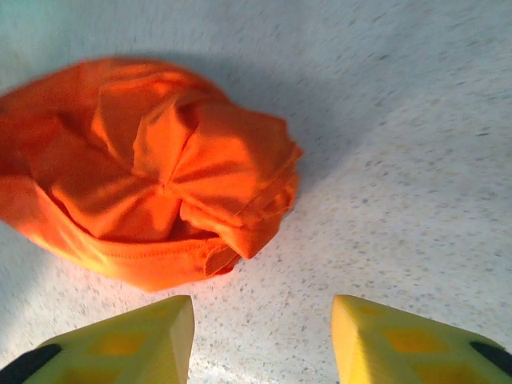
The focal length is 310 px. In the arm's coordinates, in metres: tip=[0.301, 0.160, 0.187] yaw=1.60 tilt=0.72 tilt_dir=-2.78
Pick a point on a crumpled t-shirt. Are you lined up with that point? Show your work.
Crumpled t-shirt: pixel (161, 168)
Where the gripper would land if lowered straight down: (320, 280)
Offset right in the picture ≈ -0.095 m
Offset up in the picture ≈ 0.079 m
Picture right, in the arm's axes = (cos(yaw), sin(yaw)) = (cos(1.60), sin(1.60)) = (-0.029, 1.000)
Picture up, in the arm's axes = (-sin(yaw), cos(yaw)) = (-1.000, -0.029)
Move = offset right · picture right + offset up · picture up = -0.095 · (-0.029, 1.000) + 0.079 · (-1.000, -0.029) = (-0.076, -0.097) m
Goal = tip + move = (0.301, 0.160) + (-0.076, -0.097) = (0.225, 0.063) m
Length of the move = √((-0.076)² + (-0.097)²) = 0.123 m
Lined up (within 0.02 m)? 0.123 ≥ 0.02, so no
